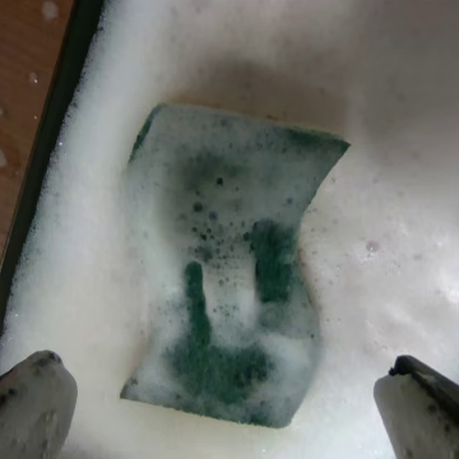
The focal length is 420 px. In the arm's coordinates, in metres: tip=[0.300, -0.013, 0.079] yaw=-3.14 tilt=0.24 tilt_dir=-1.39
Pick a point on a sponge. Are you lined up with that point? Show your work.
Sponge: at (228, 300)
Spot straight below the gripper: (230, 278)
Offset right in the image ≈ 0.000 m
Offset up in the image ≈ -0.010 m
Image right, in the arm's axes = (cos(yaw), sin(yaw)) = (cos(-3.14), sin(-3.14)) = (-1.000, -0.002)
Image up, in the arm's axes = (-sin(yaw), cos(yaw)) = (0.002, -1.000)
Move = offset right * image right + offset up * image up = 0.000 * (-1.000, -0.002) + (-0.010) * (0.002, -1.000) = (0.000, 0.010) m
New position = tip + move = (0.300, -0.013) + (0.000, 0.010) = (0.300, -0.003) m
Distance to move = sqrt(0.000^2 + 0.010^2) = 0.010 m
Lined up (within 0.02 m)? 0.010 < 0.02, so yes
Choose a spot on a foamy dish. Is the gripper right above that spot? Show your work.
Foamy dish: at (42, 179)
Spot straight below the gripper: (230, 278)
Offset right in the image ≈ -0.083 m
Offset up in the image ≈ 0.035 m
Image right, in the arm's axes = (cos(yaw), sin(yaw)) = (cos(-3.14), sin(-3.14)) = (-1.000, -0.002)
Image up, in the arm's axes = (-sin(yaw), cos(yaw)) = (0.002, -1.000)
Move = offset right * image right + offset up * image up = -0.083 * (-1.000, -0.002) + 0.035 * (0.002, -1.000) = (0.083, -0.035) m
New position = tip + move = (0.300, -0.013) + (0.083, -0.035) = (0.383, -0.048) m
Distance to move = sqrt(0.083^2 + (-0.035)^2) = 0.090 m
Lined up (within 0.02 m)? 0.090 >= 0.02, so no
